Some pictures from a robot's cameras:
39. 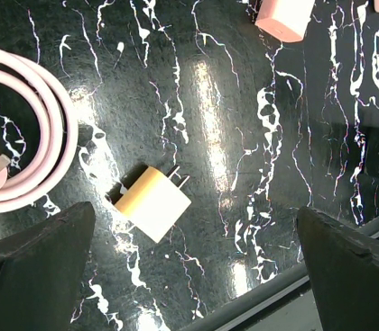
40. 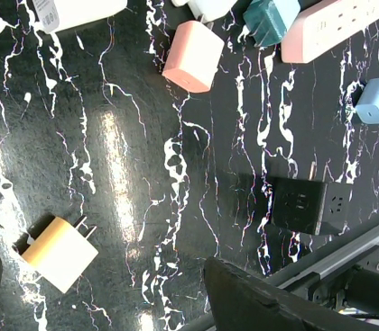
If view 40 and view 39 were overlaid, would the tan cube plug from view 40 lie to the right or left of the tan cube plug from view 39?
left
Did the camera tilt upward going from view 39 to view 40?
yes
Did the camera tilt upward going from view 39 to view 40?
yes
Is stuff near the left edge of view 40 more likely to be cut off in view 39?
no
